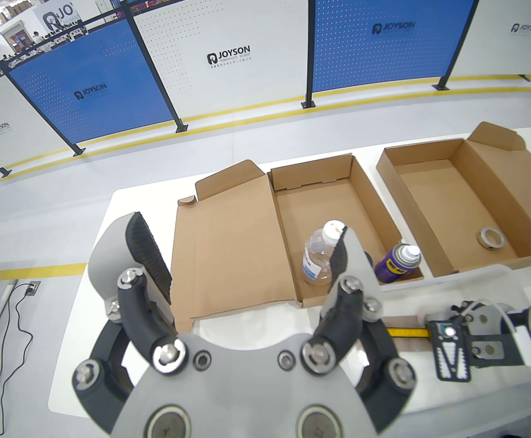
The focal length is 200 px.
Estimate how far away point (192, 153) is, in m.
2.039
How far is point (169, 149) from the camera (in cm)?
214.9
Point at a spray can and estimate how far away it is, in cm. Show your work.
Location: (398, 262)
Edges: (389, 251), (407, 274)
Size in pixels = √((407 - 389)² + (274 - 251)²) = 29 px
Actual size ≈ 4.5 cm
Depth = focal length · actual size / size in pixels = 200 · 4.5 / 29 = 31.0 cm
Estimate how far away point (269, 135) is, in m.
2.011
